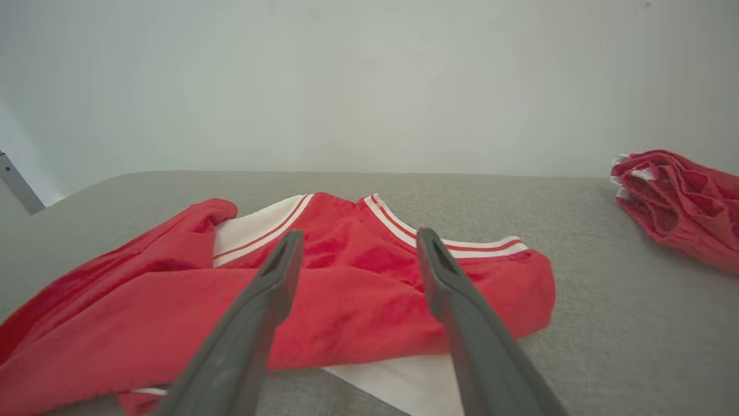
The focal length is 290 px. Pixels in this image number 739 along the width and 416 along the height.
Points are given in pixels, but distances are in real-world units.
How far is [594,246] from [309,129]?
0.490m

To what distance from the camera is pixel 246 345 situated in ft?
0.205

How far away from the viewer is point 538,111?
45.6 centimetres

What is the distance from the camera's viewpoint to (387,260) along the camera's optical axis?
0.705 feet

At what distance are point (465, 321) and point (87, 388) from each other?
209 millimetres

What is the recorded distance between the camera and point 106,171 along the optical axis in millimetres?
781

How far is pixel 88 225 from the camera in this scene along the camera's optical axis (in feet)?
1.116

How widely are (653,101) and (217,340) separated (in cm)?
61.3

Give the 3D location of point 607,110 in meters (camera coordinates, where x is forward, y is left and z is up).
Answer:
(0.431, -0.377, 0.150)

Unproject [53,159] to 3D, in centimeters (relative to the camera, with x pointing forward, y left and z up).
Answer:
(82.3, 96.8, 14.2)

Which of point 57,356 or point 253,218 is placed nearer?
point 57,356

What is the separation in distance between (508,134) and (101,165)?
3.404 ft

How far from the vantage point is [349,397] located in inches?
6.10

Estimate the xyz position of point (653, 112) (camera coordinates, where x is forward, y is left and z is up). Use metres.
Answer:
(0.416, -0.443, 0.145)

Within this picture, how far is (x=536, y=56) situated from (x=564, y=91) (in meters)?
0.072

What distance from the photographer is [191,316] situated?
168 millimetres

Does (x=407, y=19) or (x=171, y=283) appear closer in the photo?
(x=171, y=283)

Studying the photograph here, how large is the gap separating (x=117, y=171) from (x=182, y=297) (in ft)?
2.787

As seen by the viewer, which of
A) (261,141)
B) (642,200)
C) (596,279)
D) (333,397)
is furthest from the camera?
(261,141)

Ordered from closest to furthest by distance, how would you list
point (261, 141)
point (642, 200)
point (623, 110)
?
point (642, 200) → point (623, 110) → point (261, 141)

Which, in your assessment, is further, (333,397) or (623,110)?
(623,110)

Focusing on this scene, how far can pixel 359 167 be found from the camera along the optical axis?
0.583m

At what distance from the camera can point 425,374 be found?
0.161 m
